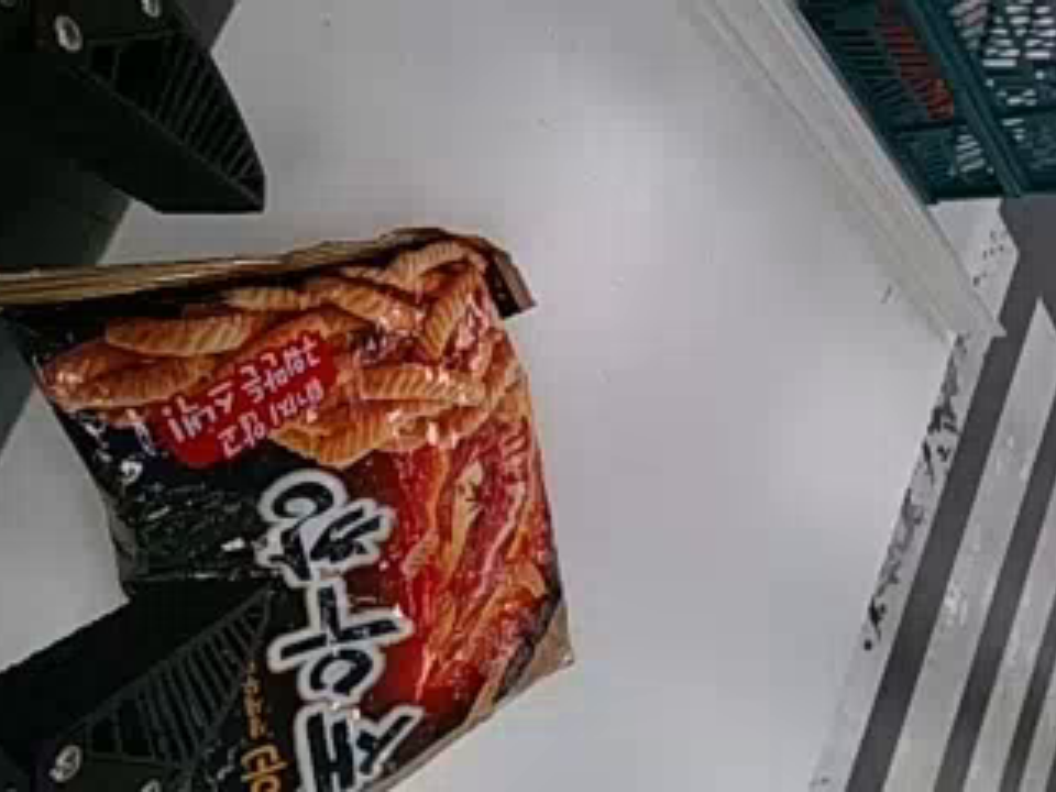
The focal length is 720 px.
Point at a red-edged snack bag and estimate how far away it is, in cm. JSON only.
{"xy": [288, 391], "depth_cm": 20.8}
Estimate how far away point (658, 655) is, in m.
0.416
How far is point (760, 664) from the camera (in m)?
0.491
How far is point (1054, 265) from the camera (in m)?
2.979
